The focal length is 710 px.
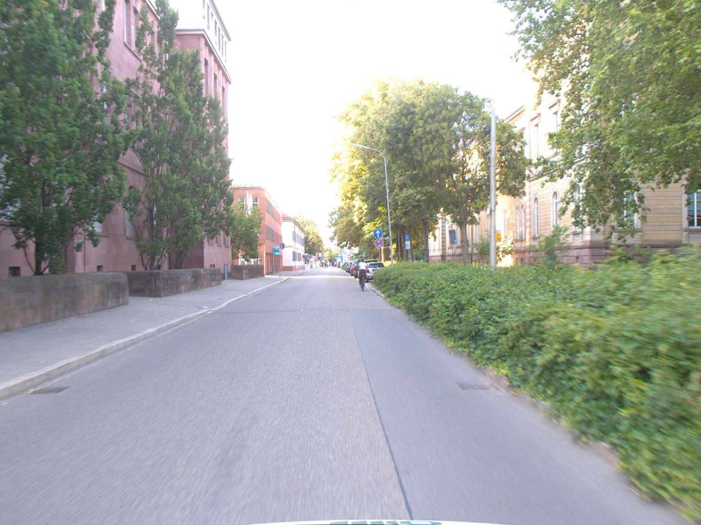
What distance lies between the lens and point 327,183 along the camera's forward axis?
236ft

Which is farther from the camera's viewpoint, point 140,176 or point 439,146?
point 140,176

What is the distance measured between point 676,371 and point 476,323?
5.83 metres

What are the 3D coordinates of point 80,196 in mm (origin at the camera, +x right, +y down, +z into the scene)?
(-7320, -1711, 19186)

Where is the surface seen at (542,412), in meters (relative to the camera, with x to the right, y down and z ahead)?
(2.05, 1.53, 7.59)

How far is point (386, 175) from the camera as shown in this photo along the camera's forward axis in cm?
5572

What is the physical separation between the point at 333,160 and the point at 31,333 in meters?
55.1

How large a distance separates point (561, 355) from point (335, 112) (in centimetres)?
6166

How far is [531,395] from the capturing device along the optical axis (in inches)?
314

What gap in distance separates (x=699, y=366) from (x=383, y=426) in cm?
284

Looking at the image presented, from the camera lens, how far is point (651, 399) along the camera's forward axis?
555 centimetres

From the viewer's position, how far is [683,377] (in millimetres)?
5405

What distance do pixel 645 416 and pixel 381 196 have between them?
1981 inches

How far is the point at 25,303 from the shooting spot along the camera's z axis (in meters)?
15.6

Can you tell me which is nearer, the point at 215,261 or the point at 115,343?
the point at 115,343

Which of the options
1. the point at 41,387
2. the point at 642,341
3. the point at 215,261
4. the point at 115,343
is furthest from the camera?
the point at 215,261

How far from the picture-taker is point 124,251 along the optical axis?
32986mm

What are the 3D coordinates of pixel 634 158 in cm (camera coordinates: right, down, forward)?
(1101, -386, 2747)

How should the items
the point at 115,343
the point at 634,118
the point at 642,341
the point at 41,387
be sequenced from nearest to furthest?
the point at 642,341 < the point at 41,387 < the point at 115,343 < the point at 634,118

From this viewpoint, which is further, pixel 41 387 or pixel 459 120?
pixel 459 120

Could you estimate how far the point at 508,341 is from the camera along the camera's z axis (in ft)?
31.3

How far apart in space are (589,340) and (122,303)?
62.3 feet

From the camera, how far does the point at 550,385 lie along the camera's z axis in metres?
7.72
